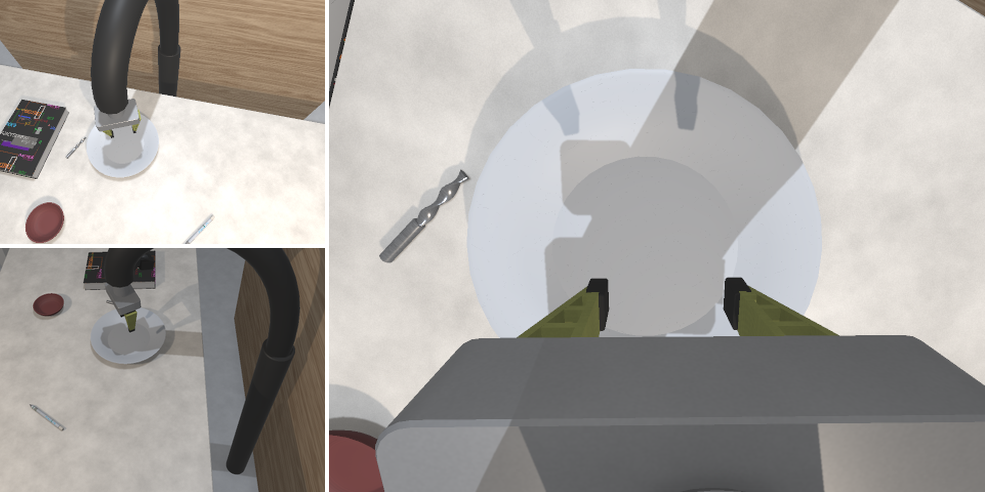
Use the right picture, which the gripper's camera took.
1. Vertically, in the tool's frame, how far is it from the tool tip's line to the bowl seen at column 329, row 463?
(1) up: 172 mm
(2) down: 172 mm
(2) down: 172 mm
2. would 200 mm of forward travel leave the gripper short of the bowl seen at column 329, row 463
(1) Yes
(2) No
(2) No
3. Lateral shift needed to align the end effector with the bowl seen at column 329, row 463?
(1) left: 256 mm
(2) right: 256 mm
(1) left: 256 mm
